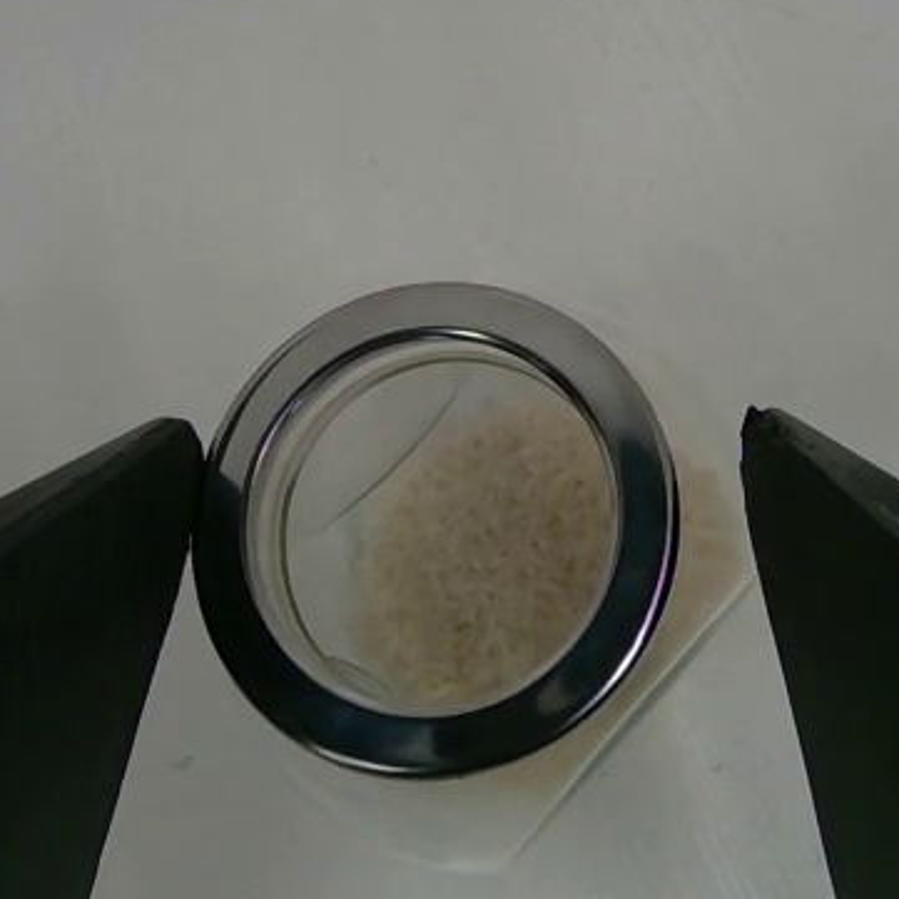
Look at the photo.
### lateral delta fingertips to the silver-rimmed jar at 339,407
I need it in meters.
0.019 left

